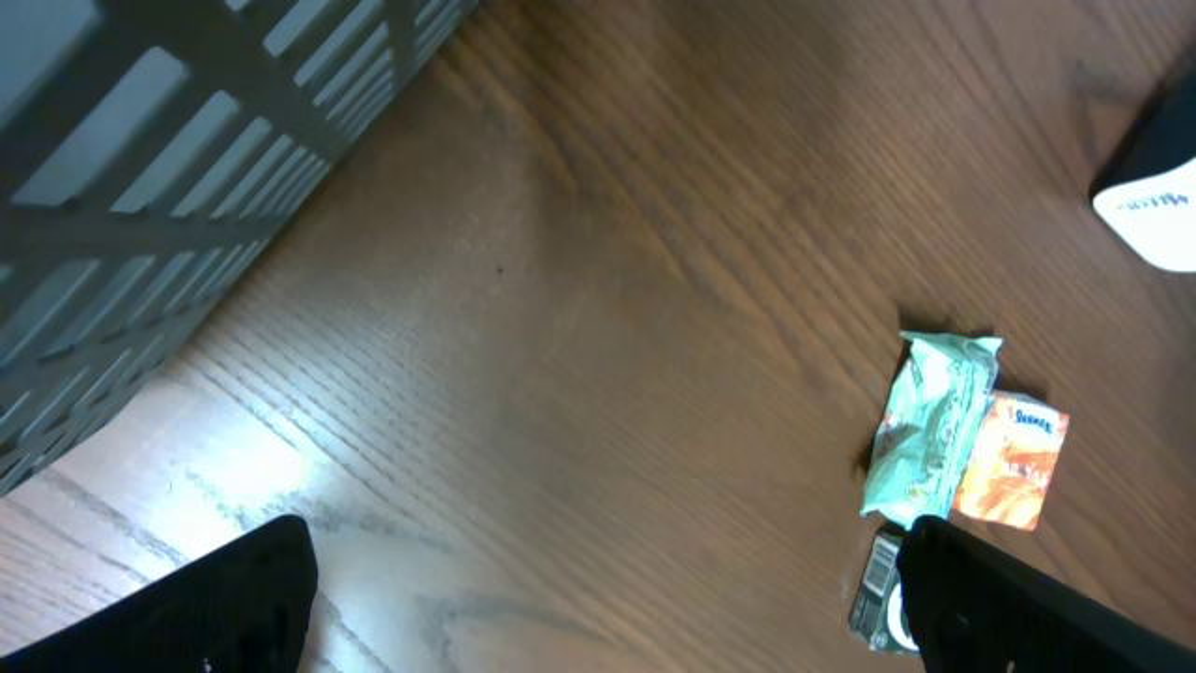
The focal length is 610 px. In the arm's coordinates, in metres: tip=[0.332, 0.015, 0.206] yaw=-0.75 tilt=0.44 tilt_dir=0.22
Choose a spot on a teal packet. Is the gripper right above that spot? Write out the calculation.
Teal packet: pixel (937, 408)
Going straight down, the gripper lands at: (490, 364)
Gap right in the image ≈ 0.239 m
Gap up in the image ≈ -0.026 m
Image right, in the arm's axes = (cos(yaw), sin(yaw)) = (cos(-0.75), sin(-0.75)) = (0.732, -0.682)
Image up, in the arm's axes = (-sin(yaw), cos(yaw)) = (0.682, 0.732)
Move = gap right × image right + gap up × image up = 0.239 × (0.732, -0.682) + (-0.026) × (0.682, 0.732) = (0.157, -0.182) m
Goal = tip + move = (0.332, 0.015) + (0.157, -0.182) = (0.489, -0.167) m
Distance to move = √(0.157² + (-0.182)²) = 0.240 m
Lined up (within 0.02 m)? 0.240 ≥ 0.02, so no
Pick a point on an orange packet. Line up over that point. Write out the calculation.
Orange packet: pixel (1023, 429)
Going straight down, the gripper lands at: (490, 364)
Gap right in the image ≈ 0.301 m
Gap up in the image ≈ -0.040 m
Image right, in the arm's axes = (cos(yaw), sin(yaw)) = (cos(-0.75), sin(-0.75)) = (0.732, -0.682)
Image up, in the arm's axes = (-sin(yaw), cos(yaw)) = (0.682, 0.732)
Move = gap right × image right + gap up × image up = 0.301 × (0.732, -0.682) + (-0.040) × (0.682, 0.732) = (0.193, -0.235) m
Goal = tip + move = (0.332, 0.015) + (0.193, -0.235) = (0.525, -0.220) m
Distance to move = √(0.193² + (-0.235)²) = 0.304 m
Lined up before moving (within 0.02 m)? 0.304 ≥ 0.02, so no
